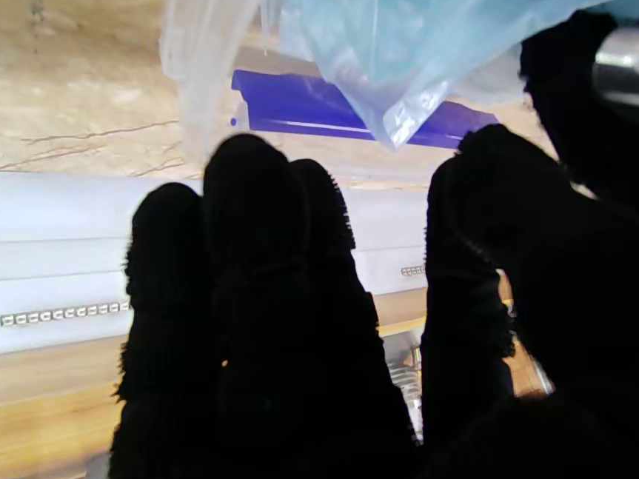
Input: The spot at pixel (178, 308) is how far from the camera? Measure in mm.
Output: 89
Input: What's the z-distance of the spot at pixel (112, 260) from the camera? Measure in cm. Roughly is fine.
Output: 33
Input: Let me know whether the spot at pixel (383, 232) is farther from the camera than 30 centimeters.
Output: yes
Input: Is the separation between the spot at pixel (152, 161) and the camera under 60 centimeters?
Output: yes
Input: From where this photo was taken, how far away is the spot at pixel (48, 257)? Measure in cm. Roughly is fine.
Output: 31
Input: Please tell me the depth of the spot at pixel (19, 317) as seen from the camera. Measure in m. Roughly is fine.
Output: 0.30
